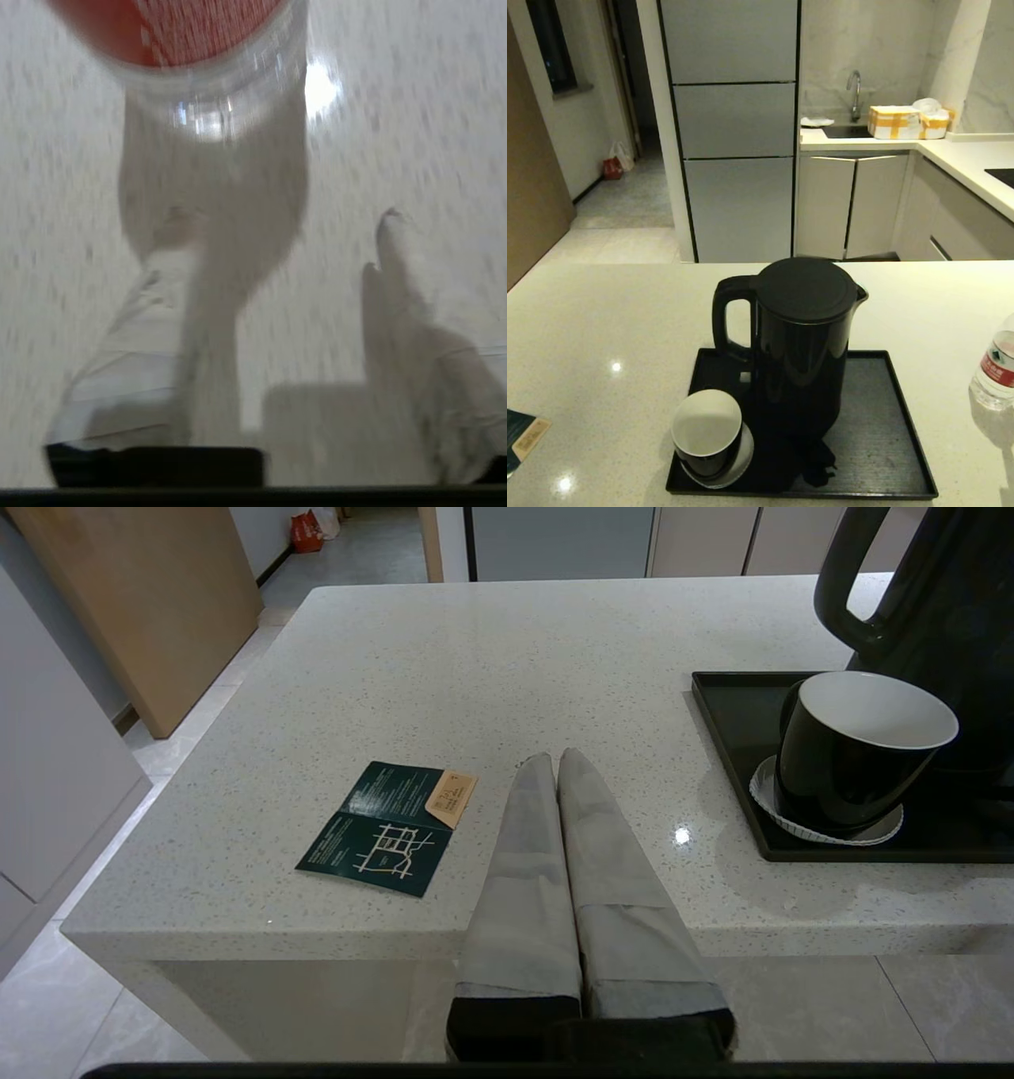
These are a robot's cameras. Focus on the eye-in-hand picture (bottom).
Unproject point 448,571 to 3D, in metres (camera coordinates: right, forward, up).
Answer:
(-0.198, 1.764, 0.779)

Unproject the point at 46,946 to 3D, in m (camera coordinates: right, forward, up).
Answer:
(-0.997, 1.111, -0.318)

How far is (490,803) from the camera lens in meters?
0.411

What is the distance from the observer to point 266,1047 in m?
0.477

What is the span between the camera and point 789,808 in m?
0.364

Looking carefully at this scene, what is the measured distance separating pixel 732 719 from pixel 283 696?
44.6cm

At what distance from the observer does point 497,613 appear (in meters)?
0.676

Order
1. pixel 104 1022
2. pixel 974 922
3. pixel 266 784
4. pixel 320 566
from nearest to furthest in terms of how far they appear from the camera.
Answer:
pixel 974 922
pixel 266 784
pixel 104 1022
pixel 320 566

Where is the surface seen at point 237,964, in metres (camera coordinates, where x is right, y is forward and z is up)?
(-0.199, 0.380, -0.123)

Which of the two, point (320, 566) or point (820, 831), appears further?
point (320, 566)

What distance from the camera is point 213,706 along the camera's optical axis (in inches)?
72.09

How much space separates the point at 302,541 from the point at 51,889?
101.45 inches

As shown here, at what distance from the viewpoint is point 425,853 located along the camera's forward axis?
1.216ft

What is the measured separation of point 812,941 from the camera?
334mm

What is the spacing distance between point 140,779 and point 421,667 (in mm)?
1278

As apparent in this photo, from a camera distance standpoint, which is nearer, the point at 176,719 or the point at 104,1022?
the point at 104,1022

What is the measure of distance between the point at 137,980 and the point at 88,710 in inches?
48.45

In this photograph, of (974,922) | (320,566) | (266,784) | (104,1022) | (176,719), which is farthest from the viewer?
(320,566)

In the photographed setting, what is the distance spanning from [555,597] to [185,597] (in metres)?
1.663

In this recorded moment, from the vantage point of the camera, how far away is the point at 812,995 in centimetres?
100.4

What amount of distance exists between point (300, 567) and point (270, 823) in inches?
116.90

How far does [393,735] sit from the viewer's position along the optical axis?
479 millimetres

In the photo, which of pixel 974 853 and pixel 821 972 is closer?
pixel 974 853
